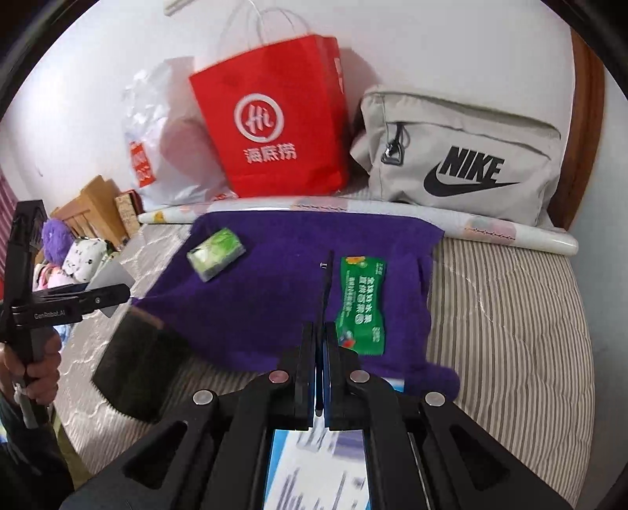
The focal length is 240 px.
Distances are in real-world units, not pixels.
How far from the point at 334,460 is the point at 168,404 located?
0.686 feet

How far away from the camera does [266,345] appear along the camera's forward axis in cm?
24.1

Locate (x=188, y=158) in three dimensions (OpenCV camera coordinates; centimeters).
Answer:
(-24.9, -20.7, 38.0)

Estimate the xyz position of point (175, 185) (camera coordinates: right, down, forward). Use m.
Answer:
(-0.282, -0.160, 0.396)

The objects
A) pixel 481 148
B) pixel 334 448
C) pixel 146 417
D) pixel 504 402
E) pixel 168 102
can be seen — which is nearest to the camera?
pixel 334 448

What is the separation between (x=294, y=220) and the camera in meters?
0.331

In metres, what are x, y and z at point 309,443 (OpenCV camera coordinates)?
(-0.007, 0.116, 0.128)

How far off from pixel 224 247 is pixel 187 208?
173mm

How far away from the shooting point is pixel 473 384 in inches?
7.05

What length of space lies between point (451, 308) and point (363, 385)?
0.213m

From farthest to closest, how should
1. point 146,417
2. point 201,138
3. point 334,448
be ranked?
point 201,138 > point 146,417 > point 334,448

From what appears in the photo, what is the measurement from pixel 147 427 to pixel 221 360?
145mm

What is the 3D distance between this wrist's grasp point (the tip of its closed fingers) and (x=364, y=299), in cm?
13.2

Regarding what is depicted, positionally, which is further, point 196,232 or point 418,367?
point 196,232

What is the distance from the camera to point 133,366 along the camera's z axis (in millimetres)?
179

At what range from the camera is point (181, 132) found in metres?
0.347

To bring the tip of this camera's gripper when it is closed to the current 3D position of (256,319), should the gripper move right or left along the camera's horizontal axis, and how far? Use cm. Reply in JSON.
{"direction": "left", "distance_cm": 7.2}

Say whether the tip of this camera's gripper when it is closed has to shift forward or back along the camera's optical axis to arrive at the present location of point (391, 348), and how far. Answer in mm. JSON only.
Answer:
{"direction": "forward", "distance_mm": 78}

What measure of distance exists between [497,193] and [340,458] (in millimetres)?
345

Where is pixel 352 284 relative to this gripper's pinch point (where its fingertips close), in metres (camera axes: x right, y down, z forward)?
(0.036, -0.017, 0.138)

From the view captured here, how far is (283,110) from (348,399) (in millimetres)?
362

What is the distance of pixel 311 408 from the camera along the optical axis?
68 millimetres

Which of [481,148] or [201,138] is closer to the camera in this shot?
[481,148]

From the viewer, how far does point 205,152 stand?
0.400 m

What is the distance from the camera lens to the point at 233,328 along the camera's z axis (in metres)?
0.260

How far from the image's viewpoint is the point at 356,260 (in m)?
0.291

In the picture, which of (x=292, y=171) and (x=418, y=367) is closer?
(x=418, y=367)
